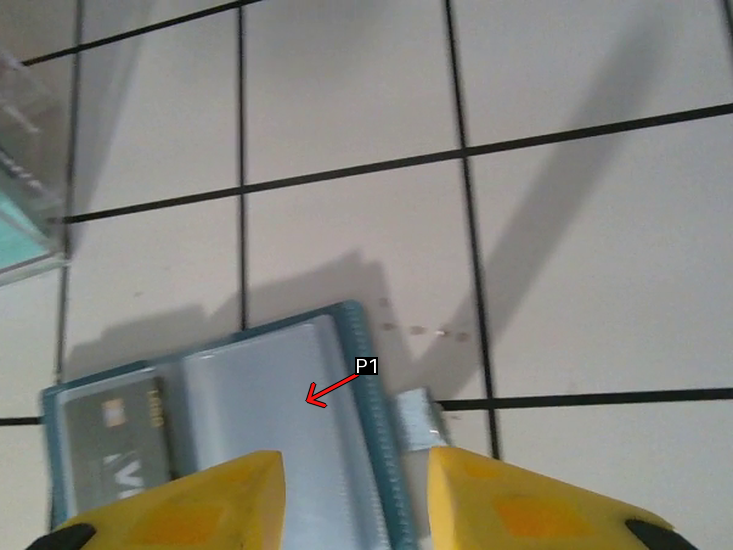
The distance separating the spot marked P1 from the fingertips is 97 millimeters.
